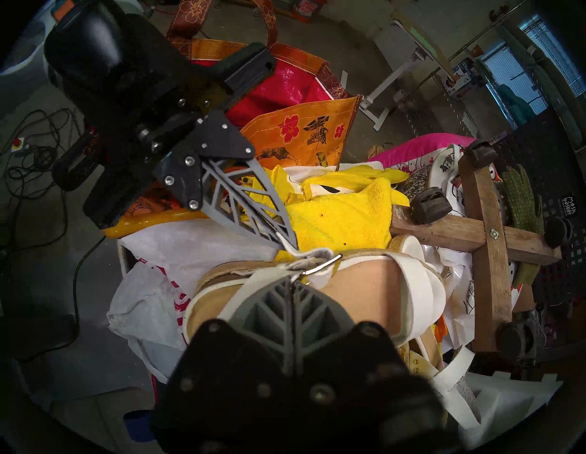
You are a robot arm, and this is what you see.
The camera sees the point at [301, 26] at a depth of 2.0 meters.
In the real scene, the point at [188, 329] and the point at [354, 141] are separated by 1.9 meters, point to point.
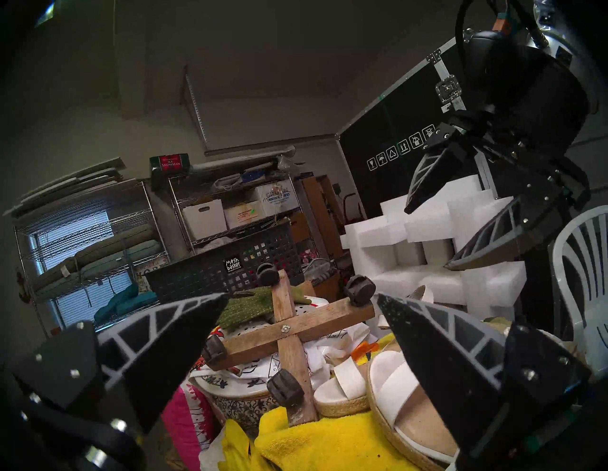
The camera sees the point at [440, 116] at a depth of 1.0 meters.
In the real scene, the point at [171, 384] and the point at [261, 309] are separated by 0.5 meters, point to point.
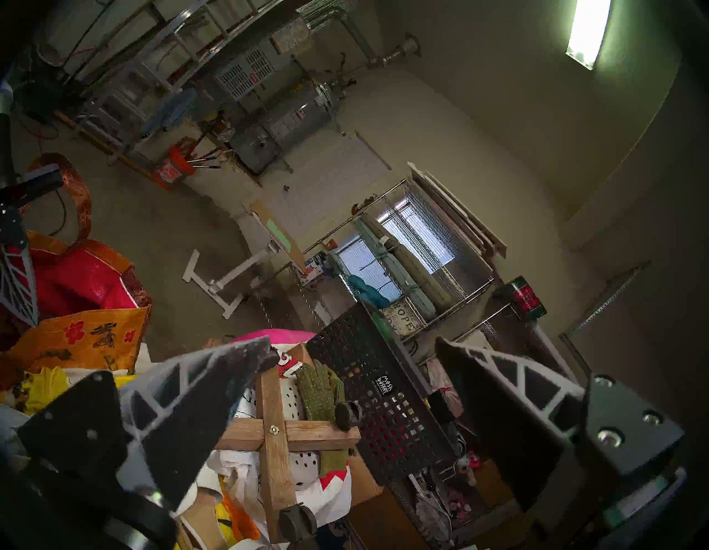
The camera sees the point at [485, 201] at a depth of 2.6 meters.
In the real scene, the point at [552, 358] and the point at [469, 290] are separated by 0.8 meters, point to point.
